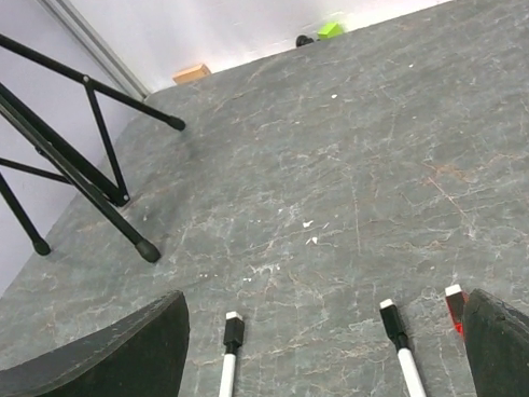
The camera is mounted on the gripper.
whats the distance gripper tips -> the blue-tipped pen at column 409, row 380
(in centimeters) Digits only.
17.0
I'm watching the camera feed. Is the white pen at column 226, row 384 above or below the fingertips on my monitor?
below
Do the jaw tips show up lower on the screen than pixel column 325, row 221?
yes
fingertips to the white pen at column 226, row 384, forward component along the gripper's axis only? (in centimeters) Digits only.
6.5
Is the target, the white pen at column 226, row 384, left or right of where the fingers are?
left
